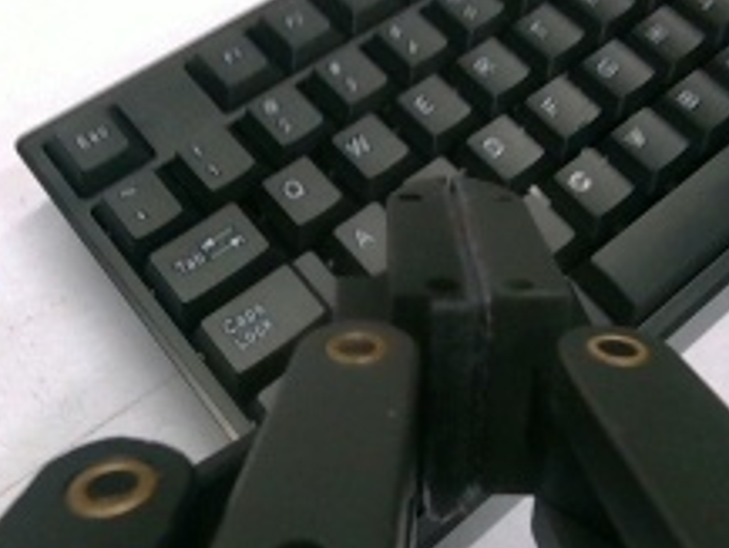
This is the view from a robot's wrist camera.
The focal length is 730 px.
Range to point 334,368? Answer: 7.7 cm
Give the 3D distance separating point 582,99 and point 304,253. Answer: 7.5 cm
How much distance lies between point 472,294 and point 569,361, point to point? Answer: 1.4 cm
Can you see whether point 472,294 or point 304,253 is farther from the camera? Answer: point 304,253
